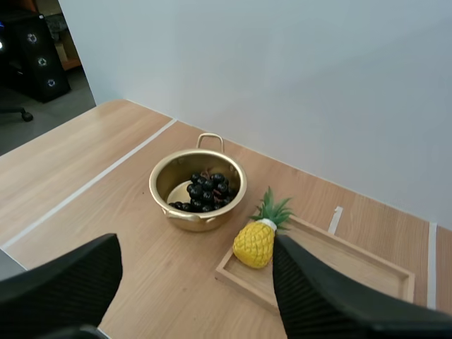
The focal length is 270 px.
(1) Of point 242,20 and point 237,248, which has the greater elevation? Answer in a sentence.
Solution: It's point 242,20.
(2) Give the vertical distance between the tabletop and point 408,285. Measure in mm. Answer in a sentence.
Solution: It's 23 mm up.
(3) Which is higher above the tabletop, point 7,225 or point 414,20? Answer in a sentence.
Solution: Point 414,20 is higher.
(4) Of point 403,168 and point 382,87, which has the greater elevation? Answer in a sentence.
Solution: Point 382,87 is higher.
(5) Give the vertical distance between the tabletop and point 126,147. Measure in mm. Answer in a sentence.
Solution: It's 0 mm up.
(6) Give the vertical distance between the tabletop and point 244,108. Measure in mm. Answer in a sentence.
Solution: It's 101 mm up.
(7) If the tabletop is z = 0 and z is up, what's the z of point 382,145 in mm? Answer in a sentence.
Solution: Its height is 124 mm.
